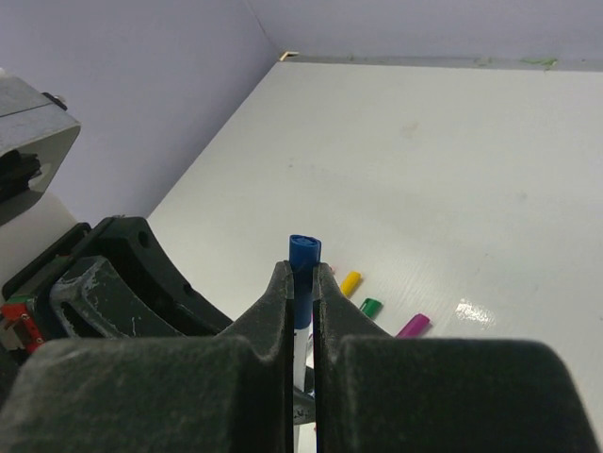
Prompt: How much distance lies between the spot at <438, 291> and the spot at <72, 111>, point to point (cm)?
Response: Around 58.0 centimetres, point to point.

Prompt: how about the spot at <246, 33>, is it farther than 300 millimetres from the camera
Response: yep

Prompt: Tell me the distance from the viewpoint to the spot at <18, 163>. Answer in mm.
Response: That's 102 millimetres.

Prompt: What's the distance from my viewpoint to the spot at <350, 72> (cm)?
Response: The depth is 60.5 centimetres.

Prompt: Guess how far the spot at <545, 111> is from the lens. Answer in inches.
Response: It's about 15.6 inches away.

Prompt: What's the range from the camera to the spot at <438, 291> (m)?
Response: About 0.347 metres.

